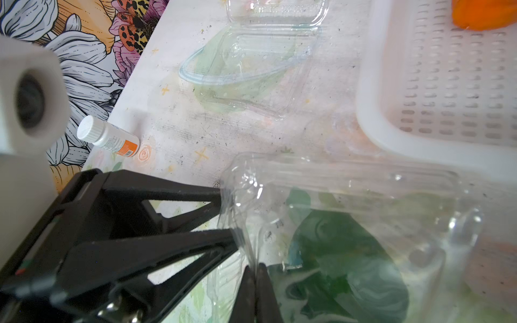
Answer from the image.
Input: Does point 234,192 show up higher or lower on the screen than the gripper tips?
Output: higher
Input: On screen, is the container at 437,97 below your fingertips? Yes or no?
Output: no
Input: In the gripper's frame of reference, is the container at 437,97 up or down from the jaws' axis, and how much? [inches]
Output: 2.6 inches up
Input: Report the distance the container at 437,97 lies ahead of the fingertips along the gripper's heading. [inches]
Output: 5.4 inches
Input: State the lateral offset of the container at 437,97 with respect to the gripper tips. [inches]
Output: 7.4 inches right
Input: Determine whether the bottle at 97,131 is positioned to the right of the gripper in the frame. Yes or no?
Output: no
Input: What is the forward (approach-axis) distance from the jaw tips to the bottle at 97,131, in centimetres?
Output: 21.7 centimetres
